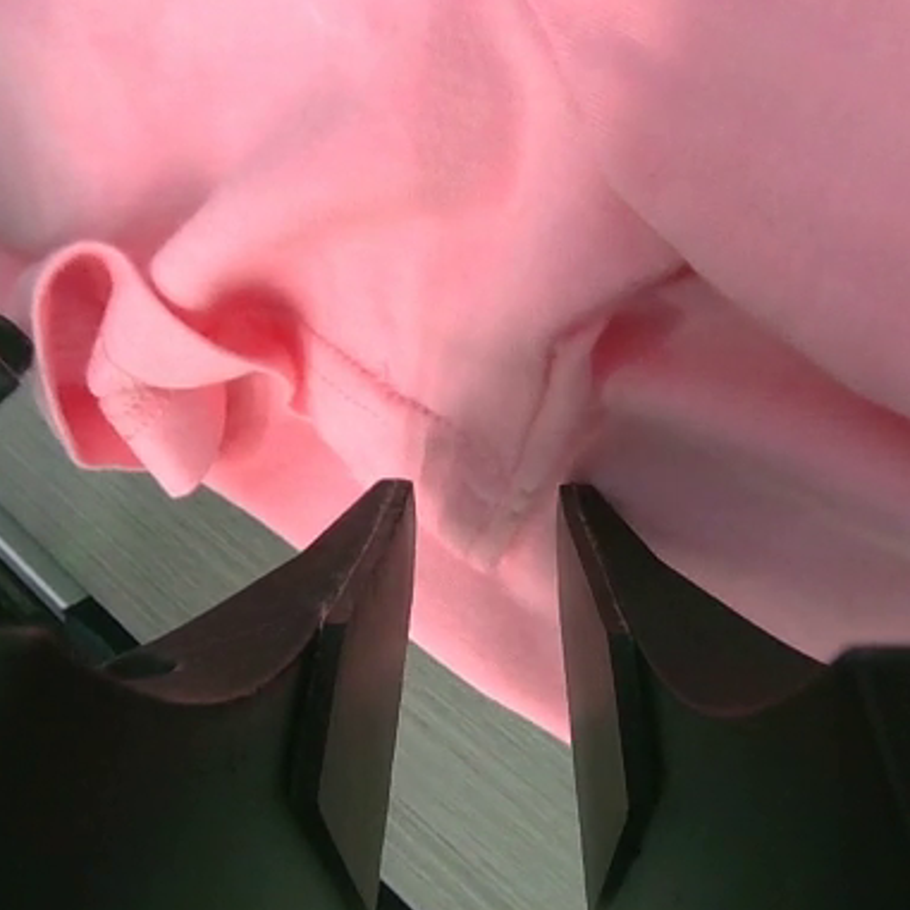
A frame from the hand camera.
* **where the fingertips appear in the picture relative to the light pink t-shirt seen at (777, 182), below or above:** below
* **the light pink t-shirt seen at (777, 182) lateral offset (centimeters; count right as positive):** +3.4
